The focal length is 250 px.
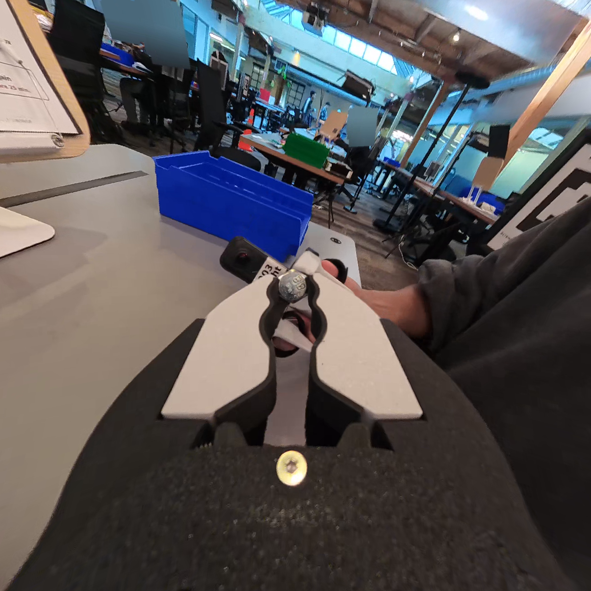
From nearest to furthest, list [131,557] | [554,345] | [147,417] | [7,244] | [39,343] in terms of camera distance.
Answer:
[131,557], [147,417], [39,343], [554,345], [7,244]

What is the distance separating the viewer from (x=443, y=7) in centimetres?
290.7

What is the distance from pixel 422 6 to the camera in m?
2.948

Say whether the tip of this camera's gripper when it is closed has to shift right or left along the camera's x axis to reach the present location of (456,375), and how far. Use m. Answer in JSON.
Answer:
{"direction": "right", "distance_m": 0.222}

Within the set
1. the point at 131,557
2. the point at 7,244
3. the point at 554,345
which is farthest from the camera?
the point at 7,244

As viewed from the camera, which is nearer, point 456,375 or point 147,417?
point 147,417

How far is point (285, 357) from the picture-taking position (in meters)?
0.289

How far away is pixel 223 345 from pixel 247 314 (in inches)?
0.70

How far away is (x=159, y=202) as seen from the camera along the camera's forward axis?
476 mm

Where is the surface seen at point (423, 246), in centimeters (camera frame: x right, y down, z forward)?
(178.3, -68.7, 344.8)

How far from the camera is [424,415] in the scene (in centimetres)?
6.2

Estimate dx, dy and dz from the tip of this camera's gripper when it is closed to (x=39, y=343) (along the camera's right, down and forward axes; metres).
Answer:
(-0.239, 0.055, 0.089)

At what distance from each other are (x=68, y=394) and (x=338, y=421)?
0.824 feet

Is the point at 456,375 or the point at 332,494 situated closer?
the point at 332,494

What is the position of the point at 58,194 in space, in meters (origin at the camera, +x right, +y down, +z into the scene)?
(-0.408, -0.173, 0.428)

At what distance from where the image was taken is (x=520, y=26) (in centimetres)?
286.1

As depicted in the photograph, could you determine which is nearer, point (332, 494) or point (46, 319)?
point (332, 494)

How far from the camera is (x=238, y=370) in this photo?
7.3cm

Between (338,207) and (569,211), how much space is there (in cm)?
394.5

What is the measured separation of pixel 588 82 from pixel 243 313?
6.375 m

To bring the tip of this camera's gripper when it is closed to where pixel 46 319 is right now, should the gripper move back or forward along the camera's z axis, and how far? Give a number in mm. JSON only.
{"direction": "forward", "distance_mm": 108}

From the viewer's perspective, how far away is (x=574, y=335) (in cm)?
24.7

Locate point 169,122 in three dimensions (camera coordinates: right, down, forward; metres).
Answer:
(-1.793, -2.454, 3.527)

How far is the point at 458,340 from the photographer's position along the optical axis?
38.2cm

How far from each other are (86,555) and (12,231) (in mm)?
457

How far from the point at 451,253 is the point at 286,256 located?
3137mm

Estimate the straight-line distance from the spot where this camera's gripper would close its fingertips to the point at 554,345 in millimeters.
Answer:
301
